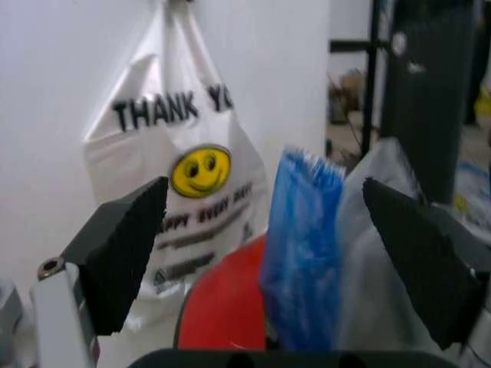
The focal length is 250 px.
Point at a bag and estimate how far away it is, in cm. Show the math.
Location: (166, 123)
Edges: (91, 181), (248, 140)
Apparent size = √((248 - 91)² + (181 - 140)²) = 162 px
True size ≈ 26.8 cm
Depth = focal length · true size / apparent size = 250 · 26.8 / 162 = 41.4 cm
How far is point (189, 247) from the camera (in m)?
0.43
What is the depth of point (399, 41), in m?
0.71
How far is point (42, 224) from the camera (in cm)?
32.1
